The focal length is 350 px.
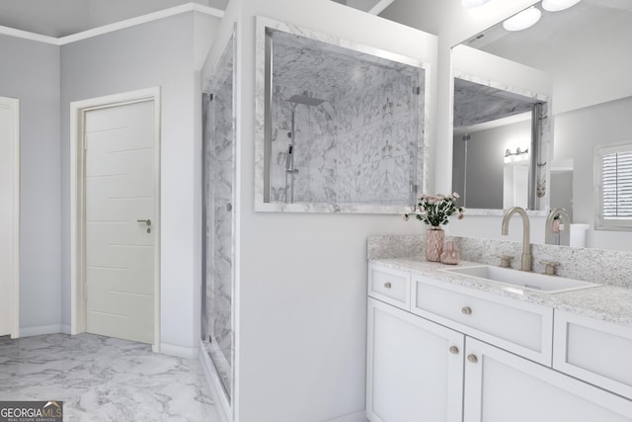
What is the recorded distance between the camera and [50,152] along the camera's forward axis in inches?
128

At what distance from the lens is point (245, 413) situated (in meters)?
1.67

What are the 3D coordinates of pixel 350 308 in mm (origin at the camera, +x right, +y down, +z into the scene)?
(187, 536, 1938)

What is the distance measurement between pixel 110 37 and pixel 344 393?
11.0 feet

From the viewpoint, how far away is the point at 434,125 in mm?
2227

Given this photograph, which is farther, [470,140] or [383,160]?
[383,160]

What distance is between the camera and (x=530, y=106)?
173cm

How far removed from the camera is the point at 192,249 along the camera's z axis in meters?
2.77

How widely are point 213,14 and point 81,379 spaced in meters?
2.84

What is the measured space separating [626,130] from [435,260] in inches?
38.2

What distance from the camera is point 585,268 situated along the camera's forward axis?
58.7 inches

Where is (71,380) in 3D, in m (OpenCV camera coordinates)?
(-1.62, 1.13, 2.35)

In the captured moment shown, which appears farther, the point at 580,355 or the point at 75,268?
the point at 75,268

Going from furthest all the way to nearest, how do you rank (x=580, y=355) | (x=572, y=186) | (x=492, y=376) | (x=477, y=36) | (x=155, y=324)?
(x=155, y=324) → (x=477, y=36) → (x=572, y=186) → (x=492, y=376) → (x=580, y=355)

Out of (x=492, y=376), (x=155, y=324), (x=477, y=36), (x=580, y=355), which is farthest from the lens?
(x=155, y=324)

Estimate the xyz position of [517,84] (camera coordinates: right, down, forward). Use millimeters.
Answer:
(1034, -647, 1812)

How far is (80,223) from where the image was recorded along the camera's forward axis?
3.21 metres

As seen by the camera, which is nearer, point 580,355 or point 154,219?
point 580,355

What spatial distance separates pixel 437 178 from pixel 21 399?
286 centimetres

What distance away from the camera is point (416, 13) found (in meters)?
2.42

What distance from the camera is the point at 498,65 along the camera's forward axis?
1.92 meters

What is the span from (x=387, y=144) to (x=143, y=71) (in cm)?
211

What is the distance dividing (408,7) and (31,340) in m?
4.08
